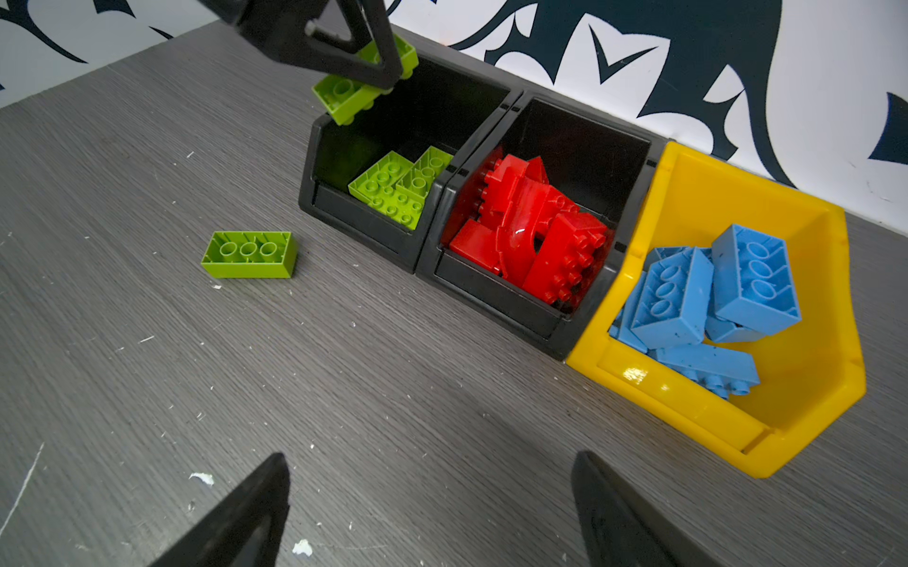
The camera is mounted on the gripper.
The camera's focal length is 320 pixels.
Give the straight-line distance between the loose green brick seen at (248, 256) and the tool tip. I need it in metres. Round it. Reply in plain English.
About 0.24 metres straight-line.
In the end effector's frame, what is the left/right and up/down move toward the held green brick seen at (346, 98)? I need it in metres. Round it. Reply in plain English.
It's 0.06 metres left and 0.10 metres up in the gripper's frame.
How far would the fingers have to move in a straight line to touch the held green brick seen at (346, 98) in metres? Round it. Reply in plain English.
0.21 metres in a straight line.
